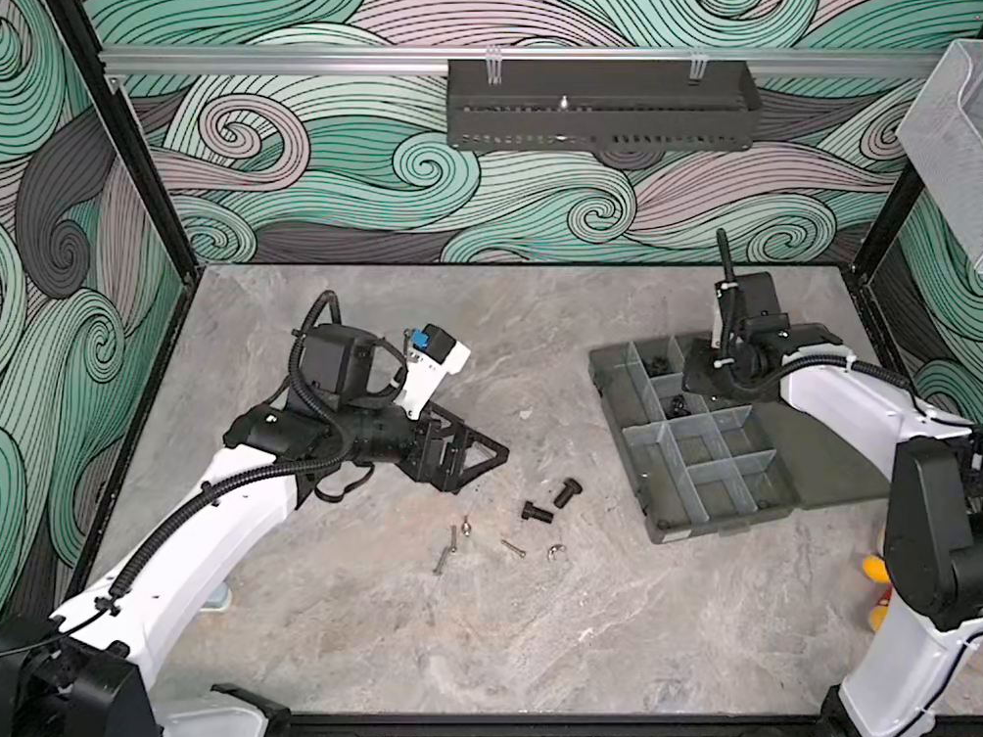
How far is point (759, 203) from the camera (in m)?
1.197
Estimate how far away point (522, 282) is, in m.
1.225
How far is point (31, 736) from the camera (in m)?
0.423
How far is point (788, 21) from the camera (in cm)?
94.8
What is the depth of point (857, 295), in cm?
124.4
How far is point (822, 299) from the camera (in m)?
1.199
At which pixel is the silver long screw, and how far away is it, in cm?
(454, 529), 93.2 cm
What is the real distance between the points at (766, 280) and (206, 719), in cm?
66.8
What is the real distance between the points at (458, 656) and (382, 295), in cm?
59.4
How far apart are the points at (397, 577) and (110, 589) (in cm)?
48.7
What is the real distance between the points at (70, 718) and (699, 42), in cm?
97.4
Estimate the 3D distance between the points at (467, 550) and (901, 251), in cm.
85.9
